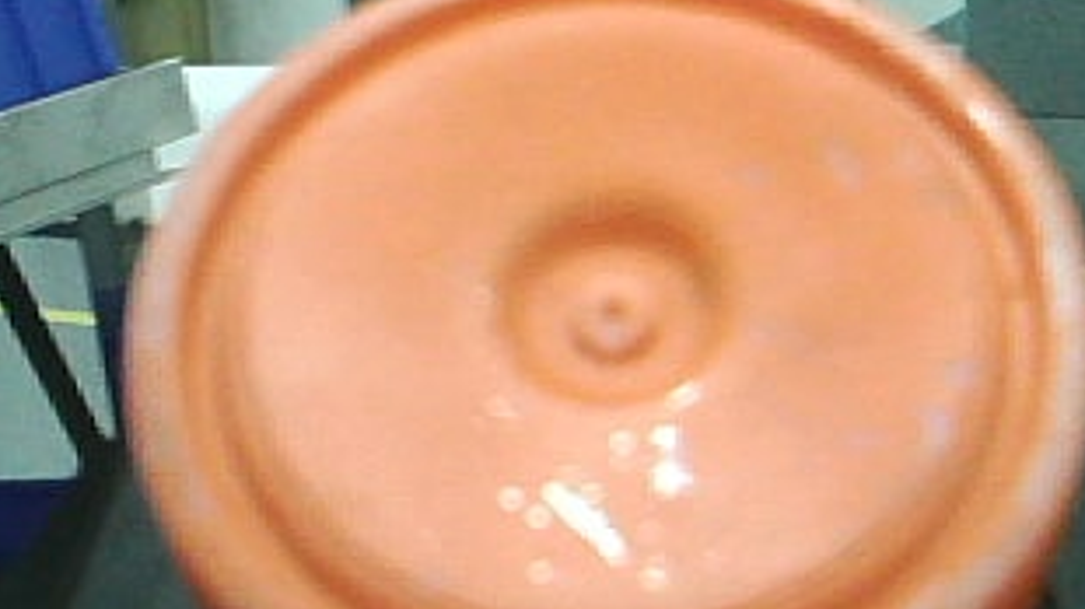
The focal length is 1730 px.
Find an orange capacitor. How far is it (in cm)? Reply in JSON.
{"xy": [614, 330], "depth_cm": 8.0}
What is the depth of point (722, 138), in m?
0.084
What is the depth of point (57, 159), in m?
1.475
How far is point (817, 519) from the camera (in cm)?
7.4
